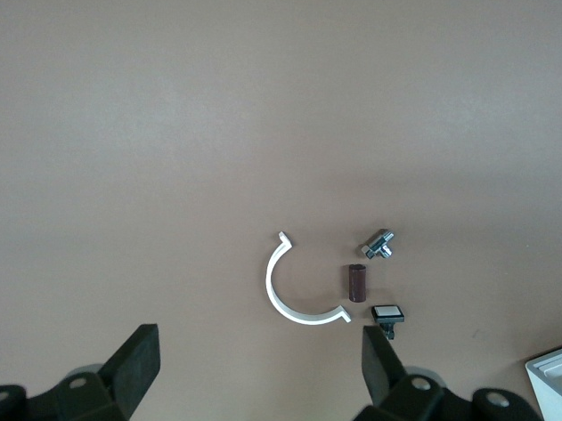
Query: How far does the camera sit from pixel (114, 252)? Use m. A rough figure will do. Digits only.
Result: 0.61
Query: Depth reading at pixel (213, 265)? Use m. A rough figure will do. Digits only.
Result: 0.61
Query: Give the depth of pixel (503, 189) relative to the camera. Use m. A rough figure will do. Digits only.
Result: 0.59
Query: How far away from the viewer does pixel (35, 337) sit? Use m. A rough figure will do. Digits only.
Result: 0.64
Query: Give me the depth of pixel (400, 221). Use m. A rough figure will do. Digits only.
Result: 0.60
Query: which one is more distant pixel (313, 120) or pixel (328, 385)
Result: pixel (328, 385)
